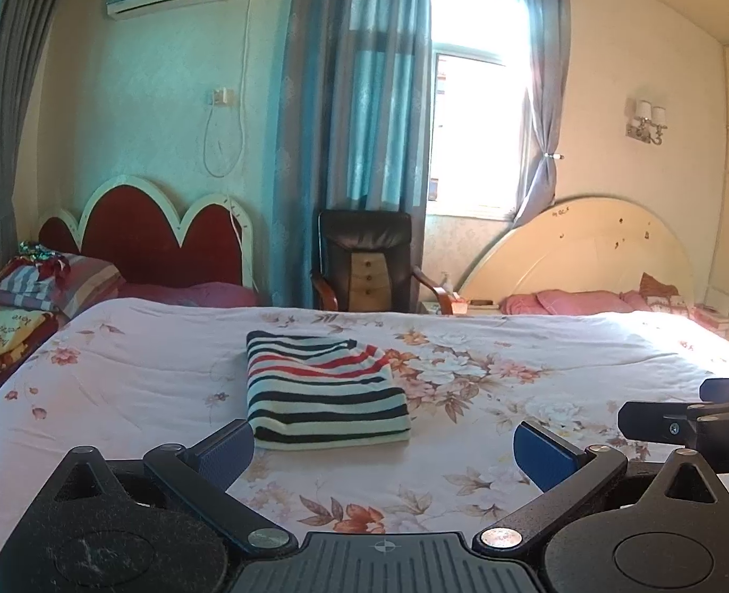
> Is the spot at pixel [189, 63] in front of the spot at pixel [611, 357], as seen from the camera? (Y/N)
N
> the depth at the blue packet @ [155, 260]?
No blue packet in view, so I can't say.
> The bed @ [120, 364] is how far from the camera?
0.674 m
